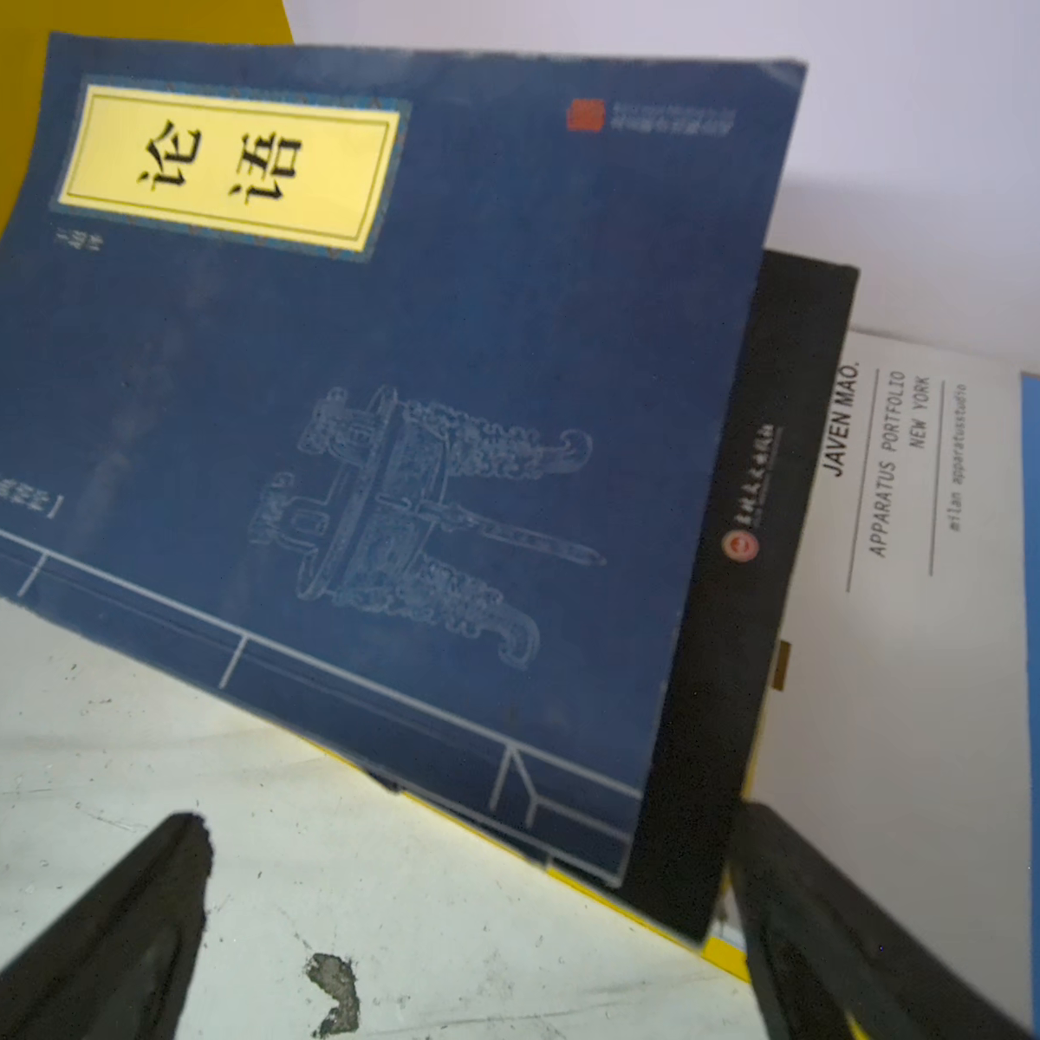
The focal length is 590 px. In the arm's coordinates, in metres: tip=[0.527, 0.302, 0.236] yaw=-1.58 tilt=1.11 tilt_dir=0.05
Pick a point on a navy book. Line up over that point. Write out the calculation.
Navy book: pixel (309, 409)
Spot straight below the gripper: (454, 836)
Error right in the image ≈ -0.026 m
Error up in the image ≈ 0.069 m
Image right, in the arm's axes = (cos(yaw), sin(yaw)) = (cos(-1.58), sin(-1.58)) = (-0.009, -1.000)
Image up, in the arm's axes = (-sin(yaw), cos(yaw)) = (1.000, -0.009)
Move = error right · image right + error up · image up = -0.026 · (-0.009, -1.000) + 0.069 · (1.000, -0.009) = (0.069, 0.025) m
Goal = tip + move = (0.527, 0.302) + (0.069, 0.025) = (0.596, 0.327) m
Length of the move = √(0.069² + 0.025²) = 0.073 m
Lined up to begin with (within 0.02 m)? 0.073 ≥ 0.02, so no
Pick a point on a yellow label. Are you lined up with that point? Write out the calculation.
Yellow label: pixel (223, 164)
Spot straight below the gripper: (454, 836)
Error right in the image ≈ -0.048 m
Error up in the image ≈ 0.129 m
Image right, in the arm's axes = (cos(yaw), sin(yaw)) = (cos(-1.58), sin(-1.58)) = (-0.009, -1.000)
Image up, in the arm's axes = (-sin(yaw), cos(yaw)) = (1.000, -0.009)
Move = error right · image right + error up · image up = -0.048 · (-0.009, -1.000) + 0.129 · (1.000, -0.009) = (0.129, 0.047) m
Goal = tip + move = (0.527, 0.302) + (0.129, 0.047) = (0.656, 0.349) m
Length of the move = √(0.129² + 0.047²) = 0.137 m
Lined up (within 0.02 m)? 0.137 ≥ 0.02, so no
